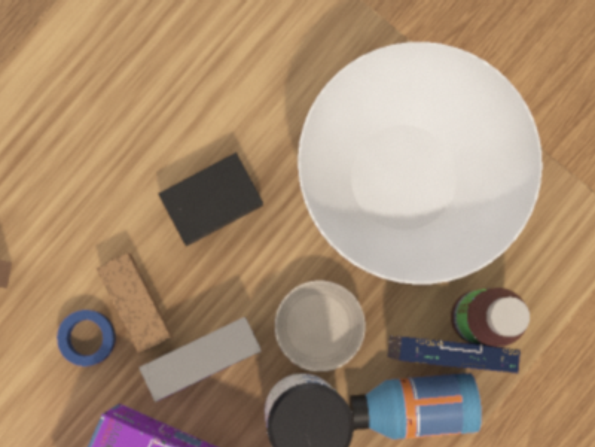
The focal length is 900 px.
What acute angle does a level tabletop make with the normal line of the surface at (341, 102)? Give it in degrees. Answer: 33
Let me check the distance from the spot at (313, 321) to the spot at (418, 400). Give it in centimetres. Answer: 11.6
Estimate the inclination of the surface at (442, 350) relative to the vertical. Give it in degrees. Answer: 90
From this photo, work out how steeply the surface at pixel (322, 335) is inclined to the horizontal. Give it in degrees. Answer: 0
